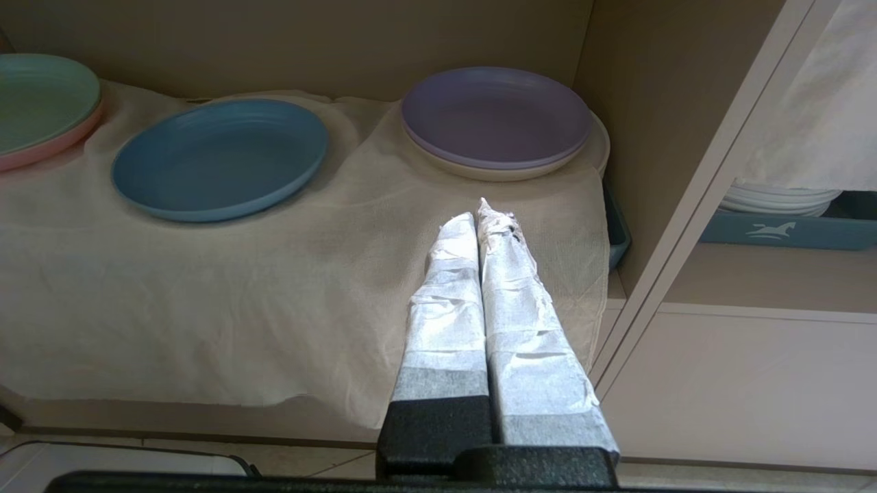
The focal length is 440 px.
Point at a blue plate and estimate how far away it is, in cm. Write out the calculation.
Pixel: (219, 158)
Endpoints: (112, 179), (328, 143)
Size in the image = √((328 − 112)² + (179 − 143)²) = 219 px
Real size ≈ 20.5 cm
Depth = focal length × real size / size in the image = 440 × 20.5 / 219 = 41.2 cm
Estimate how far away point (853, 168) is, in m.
0.449
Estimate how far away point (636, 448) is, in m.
0.659
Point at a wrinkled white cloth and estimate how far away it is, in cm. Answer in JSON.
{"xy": [205, 294], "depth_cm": 42.9}
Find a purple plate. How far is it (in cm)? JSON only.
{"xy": [495, 116], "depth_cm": 51.4}
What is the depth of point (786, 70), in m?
0.298
